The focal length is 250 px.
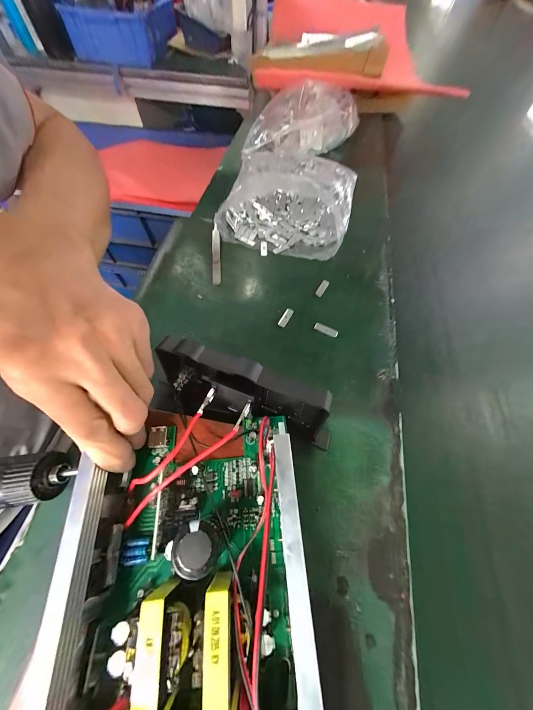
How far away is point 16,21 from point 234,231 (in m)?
0.87

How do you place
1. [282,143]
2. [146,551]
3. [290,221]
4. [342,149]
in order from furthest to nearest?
[342,149] > [282,143] > [290,221] > [146,551]

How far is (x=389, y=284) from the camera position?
303 mm

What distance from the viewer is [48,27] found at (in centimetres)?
58.3

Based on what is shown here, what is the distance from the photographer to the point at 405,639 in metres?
0.16

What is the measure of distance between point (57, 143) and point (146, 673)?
0.40m

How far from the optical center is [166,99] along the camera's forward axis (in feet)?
2.26

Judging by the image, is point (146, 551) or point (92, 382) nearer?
point (92, 382)

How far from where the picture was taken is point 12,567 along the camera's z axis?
17.3 cm

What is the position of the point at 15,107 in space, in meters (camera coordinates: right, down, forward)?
(-0.201, -0.198, 0.198)

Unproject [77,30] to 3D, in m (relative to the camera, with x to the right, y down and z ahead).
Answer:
(-0.438, -0.751, 0.572)

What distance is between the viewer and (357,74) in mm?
391

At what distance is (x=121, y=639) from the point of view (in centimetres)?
12.5

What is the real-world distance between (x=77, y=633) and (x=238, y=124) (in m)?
0.99

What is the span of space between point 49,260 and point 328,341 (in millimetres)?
231

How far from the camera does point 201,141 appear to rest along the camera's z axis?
0.78 m

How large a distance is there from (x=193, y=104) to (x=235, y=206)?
2.082 ft

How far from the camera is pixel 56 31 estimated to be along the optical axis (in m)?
0.58

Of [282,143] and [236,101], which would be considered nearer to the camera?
[282,143]

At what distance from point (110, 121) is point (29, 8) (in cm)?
21.3

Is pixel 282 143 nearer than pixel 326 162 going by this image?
No

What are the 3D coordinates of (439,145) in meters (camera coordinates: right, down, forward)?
(0.678, -0.823, 0.967)

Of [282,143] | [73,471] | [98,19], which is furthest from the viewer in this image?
[98,19]
